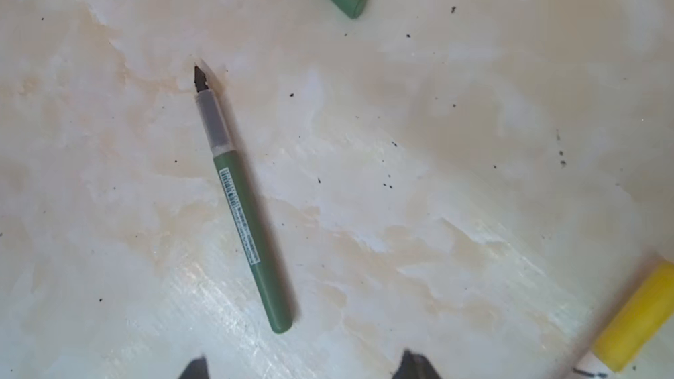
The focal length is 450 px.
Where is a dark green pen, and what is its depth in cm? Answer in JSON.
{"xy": [229, 164], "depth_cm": 20.9}
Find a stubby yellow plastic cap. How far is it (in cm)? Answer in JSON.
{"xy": [667, 286], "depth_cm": 16.0}
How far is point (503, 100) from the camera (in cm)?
19.0
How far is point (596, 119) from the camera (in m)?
0.180
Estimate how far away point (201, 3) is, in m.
0.232
